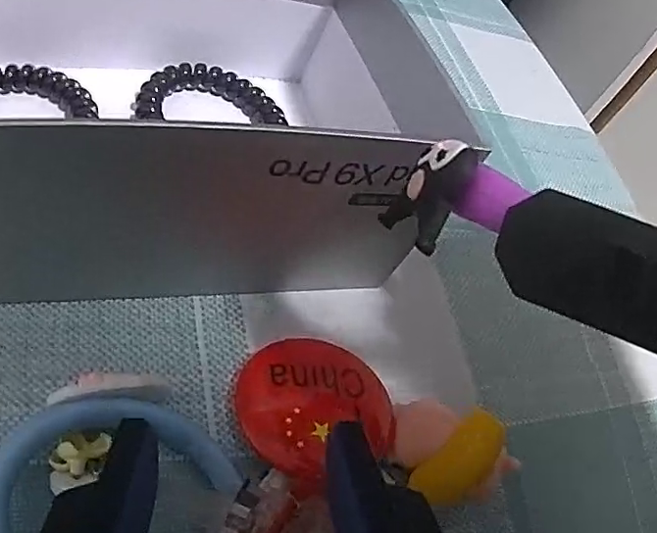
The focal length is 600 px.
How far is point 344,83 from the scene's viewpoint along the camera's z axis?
198 mm

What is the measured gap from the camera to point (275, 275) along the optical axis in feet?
0.532

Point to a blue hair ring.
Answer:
[24, 460]

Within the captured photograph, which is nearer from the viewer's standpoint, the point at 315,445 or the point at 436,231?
the point at 436,231

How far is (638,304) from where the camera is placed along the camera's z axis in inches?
3.32

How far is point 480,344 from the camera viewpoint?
190 mm

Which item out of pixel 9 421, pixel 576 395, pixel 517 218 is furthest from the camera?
pixel 576 395

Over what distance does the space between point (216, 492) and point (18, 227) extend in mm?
73

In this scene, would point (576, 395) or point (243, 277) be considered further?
point (576, 395)

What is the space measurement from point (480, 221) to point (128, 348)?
3.56 inches

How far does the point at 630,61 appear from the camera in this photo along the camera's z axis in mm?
422

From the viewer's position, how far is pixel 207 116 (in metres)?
0.198

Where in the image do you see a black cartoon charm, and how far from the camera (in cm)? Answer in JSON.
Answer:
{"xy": [430, 190], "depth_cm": 10.7}

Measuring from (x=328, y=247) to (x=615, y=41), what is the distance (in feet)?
1.340

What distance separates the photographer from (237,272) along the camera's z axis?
0.510ft

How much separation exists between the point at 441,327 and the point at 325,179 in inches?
3.02

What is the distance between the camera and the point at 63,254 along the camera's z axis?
0.126 metres

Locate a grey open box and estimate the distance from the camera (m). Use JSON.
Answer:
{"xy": [4, 215], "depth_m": 0.109}

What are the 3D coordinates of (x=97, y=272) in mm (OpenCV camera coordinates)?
(-55, 1, 137)

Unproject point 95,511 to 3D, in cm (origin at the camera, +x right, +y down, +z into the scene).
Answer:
(-3.4, 3.7, 7.9)
